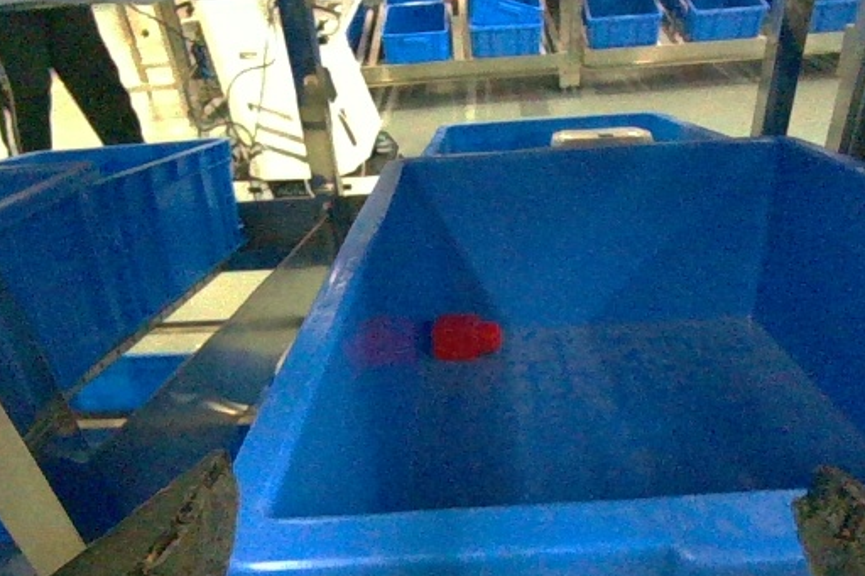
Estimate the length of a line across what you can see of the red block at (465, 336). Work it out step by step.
Actual size ≈ 4.2 cm
Endpoints: (464, 314), (467, 360)
Size in the image = sqrt((467 - 464)^2 + (360 - 314)^2) = 46 px
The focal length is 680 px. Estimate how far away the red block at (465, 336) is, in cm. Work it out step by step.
Depth = focal length * actual size / size in the image = 680 * 4.2 / 46 = 62.1 cm
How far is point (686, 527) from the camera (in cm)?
16.5
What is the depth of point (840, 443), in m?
0.474
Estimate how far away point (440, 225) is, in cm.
62.3
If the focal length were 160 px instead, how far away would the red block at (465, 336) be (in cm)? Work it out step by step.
Depth = focal length * actual size / size in the image = 160 * 4.2 / 46 = 14.6 cm
